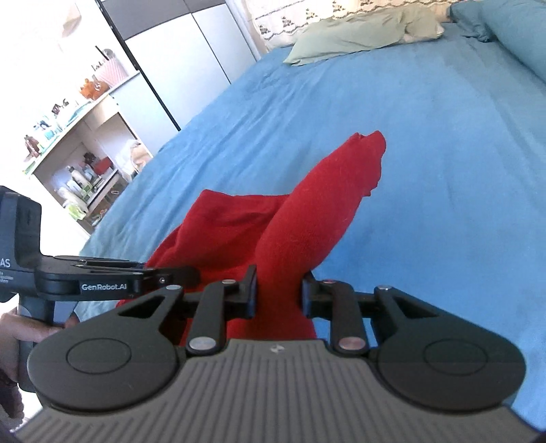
* **the spot at x=355, y=63 distance from viewpoint:** 69cm
* **the spot at x=75, y=201 camera range:** 90cm
* **the spot at x=400, y=105 distance from the spot at x=94, y=117:** 113cm
